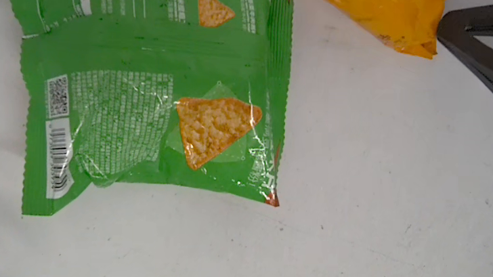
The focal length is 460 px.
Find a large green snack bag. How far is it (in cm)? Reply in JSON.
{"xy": [156, 88], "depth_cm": 19.5}
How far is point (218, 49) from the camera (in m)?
0.20
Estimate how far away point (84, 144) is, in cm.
19.7
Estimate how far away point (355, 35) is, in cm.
28.0
